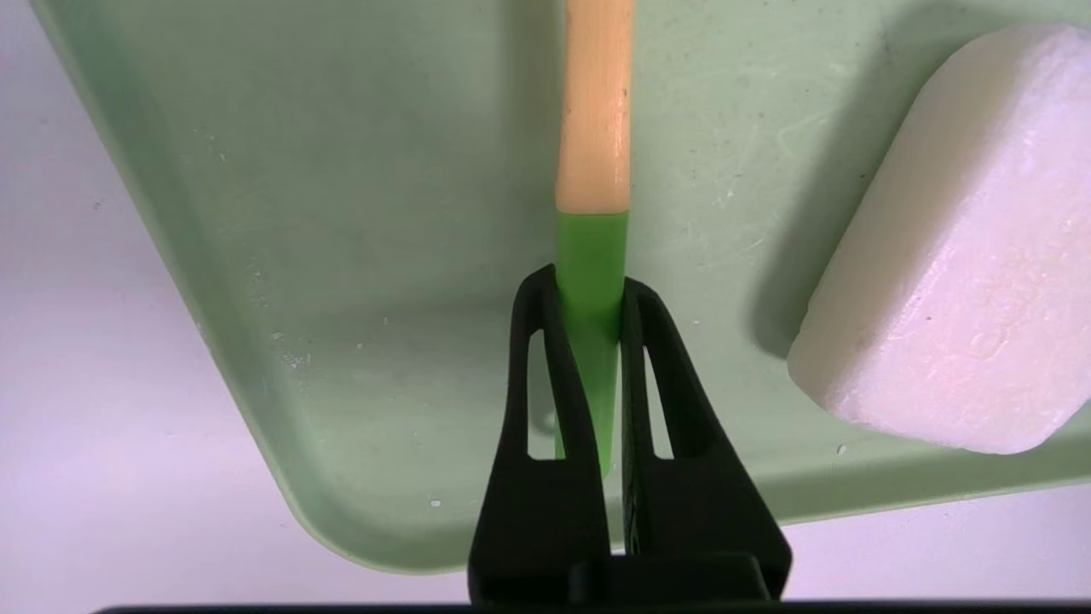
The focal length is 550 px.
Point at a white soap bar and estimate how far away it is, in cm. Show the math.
Position in the image: (941, 352)
Opposite edges: (939, 69), (939, 443)
Apparent size = 443 − 69 = 374 px
Real size ≈ 8.2 cm
Depth = focal length × real size ÷ apparent size = 550 × 8.2 ÷ 374 = 12.1 cm
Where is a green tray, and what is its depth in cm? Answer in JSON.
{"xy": [327, 129], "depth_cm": 11.7}
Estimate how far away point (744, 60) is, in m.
0.11
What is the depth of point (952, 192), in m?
0.10
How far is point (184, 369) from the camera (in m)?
0.14
